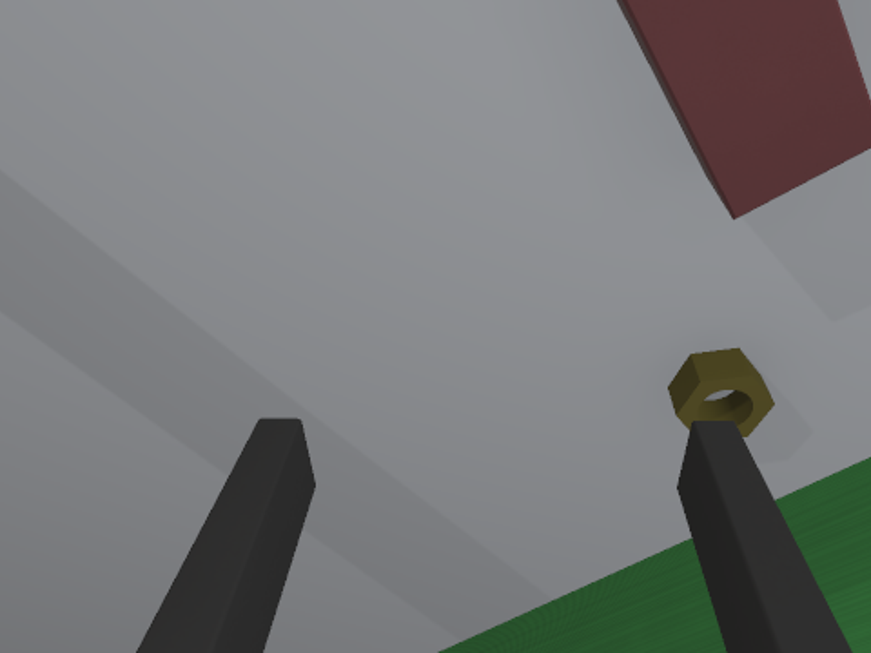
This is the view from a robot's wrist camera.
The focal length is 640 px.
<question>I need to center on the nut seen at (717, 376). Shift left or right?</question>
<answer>right</answer>
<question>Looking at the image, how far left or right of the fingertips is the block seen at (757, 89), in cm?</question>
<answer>right: 6.4cm</answer>
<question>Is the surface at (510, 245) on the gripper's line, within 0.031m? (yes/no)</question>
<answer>yes</answer>
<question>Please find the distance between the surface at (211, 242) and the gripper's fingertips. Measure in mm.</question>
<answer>roughly 154mm</answer>
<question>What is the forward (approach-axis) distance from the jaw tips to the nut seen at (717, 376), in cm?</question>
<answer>roughly 10.0cm</answer>
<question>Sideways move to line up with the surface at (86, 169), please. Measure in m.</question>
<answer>left: 0.135m</answer>
